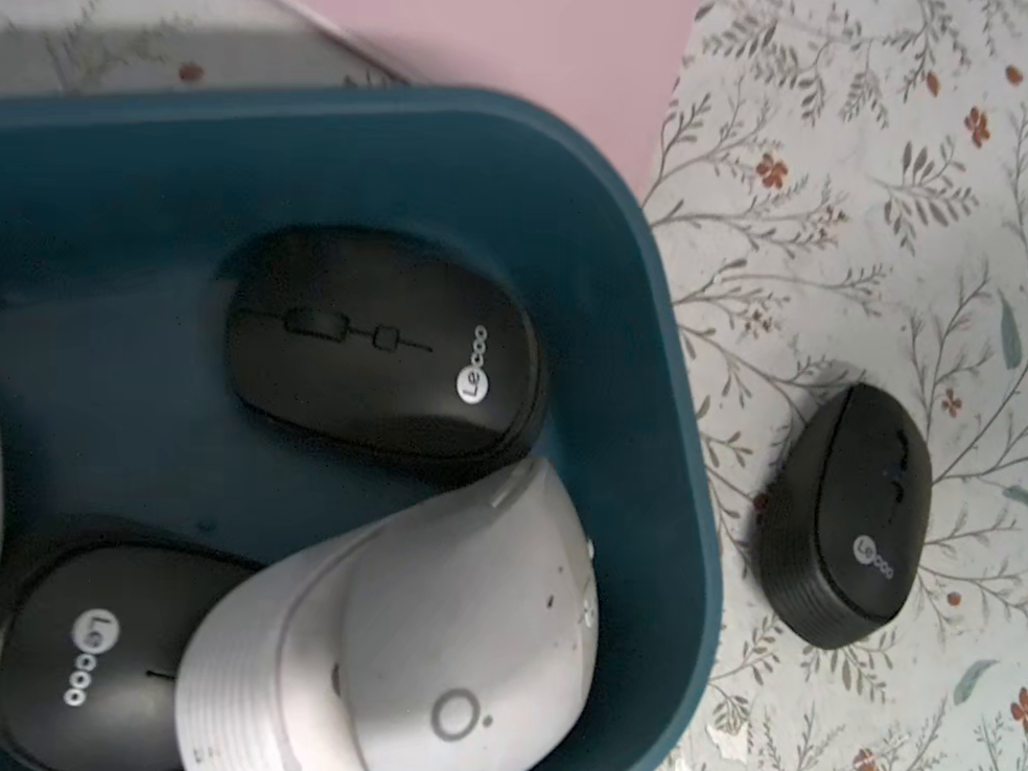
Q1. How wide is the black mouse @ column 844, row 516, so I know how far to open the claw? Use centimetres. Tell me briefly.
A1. The black mouse @ column 844, row 516 is roughly 6.0 centimetres across.

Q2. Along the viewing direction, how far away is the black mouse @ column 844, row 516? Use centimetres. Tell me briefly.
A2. Looking through the camera, the black mouse @ column 844, row 516 is about 24.3 centimetres away.

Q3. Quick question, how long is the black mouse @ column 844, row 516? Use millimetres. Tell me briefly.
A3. The longest measurement of the black mouse @ column 844, row 516 is around 92 millimetres.

